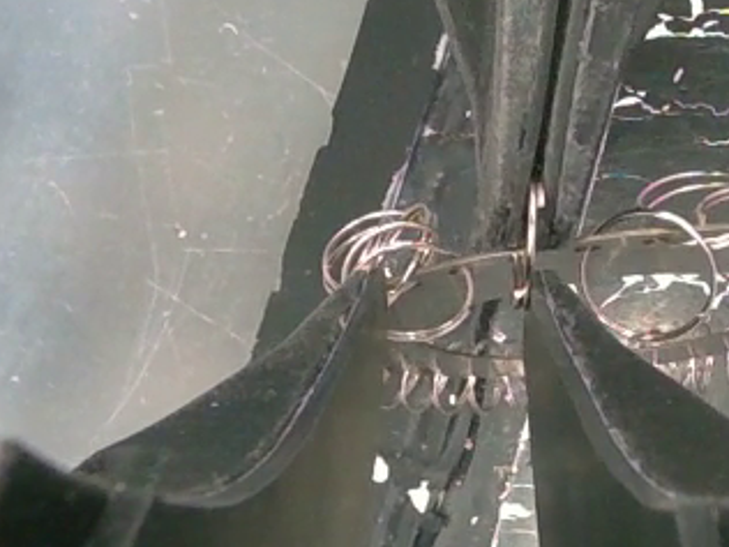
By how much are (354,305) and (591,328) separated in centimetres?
3.2

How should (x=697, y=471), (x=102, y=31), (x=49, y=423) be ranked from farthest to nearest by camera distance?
(x=102, y=31) > (x=49, y=423) > (x=697, y=471)

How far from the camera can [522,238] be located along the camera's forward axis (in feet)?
0.462

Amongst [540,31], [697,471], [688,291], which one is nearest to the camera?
[697,471]

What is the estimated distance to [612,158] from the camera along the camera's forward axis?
0.411 meters

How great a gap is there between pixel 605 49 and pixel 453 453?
1.070 feet

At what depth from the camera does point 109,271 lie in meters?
0.553

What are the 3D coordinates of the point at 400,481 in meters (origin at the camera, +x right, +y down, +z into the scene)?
(0.018, 0.097, 0.441)

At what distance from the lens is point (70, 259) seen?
571 millimetres

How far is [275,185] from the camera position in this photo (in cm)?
50.4

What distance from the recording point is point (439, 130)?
46.0 centimetres

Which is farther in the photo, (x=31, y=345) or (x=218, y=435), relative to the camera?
(x=31, y=345)

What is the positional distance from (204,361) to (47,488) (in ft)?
1.560

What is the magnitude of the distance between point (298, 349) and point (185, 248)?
0.430m

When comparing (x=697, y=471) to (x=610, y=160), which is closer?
(x=697, y=471)

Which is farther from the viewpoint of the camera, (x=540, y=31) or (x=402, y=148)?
(x=402, y=148)

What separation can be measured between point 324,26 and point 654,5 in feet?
1.305

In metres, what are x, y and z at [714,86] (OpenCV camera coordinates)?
(0.159, -0.084, 0.392)

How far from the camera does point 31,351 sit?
0.571 metres

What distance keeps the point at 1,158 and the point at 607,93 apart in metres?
0.565

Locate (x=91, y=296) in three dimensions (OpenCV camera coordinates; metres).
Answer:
(-0.159, 0.012, 0.556)

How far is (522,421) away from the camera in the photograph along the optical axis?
41.7 centimetres

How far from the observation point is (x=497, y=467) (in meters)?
0.419
